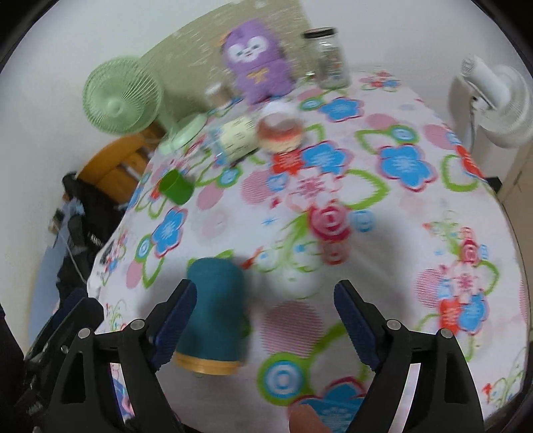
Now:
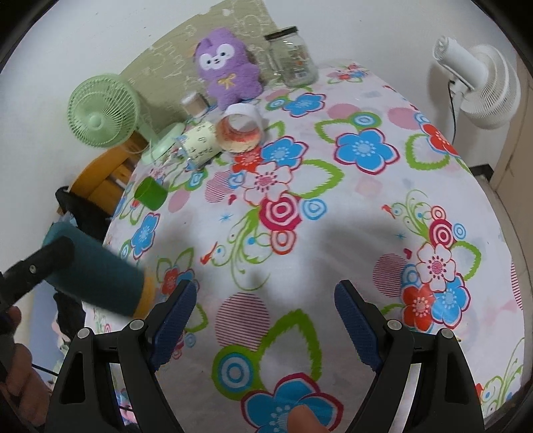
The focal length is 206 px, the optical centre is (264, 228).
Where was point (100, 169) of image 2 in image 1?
[112, 156]
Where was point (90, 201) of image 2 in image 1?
[99, 188]
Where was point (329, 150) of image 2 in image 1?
[372, 162]
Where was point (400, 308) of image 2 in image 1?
[436, 318]
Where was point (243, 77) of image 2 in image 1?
[275, 72]
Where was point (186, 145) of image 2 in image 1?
[222, 139]
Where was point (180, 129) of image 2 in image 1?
[202, 120]
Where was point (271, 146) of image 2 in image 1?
[312, 150]
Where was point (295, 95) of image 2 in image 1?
[329, 98]
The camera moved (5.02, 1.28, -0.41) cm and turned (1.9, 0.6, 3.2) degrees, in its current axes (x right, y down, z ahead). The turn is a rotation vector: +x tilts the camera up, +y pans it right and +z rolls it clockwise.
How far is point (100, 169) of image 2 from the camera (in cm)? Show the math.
Same point in image 1: (112, 156)
Lens distortion: too large to triangulate
Estimated depth ~ 63.4 cm
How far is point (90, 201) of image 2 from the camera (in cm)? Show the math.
Same point in image 1: (99, 188)
Lens distortion: too large to triangulate
Estimated depth ~ 78.6 cm
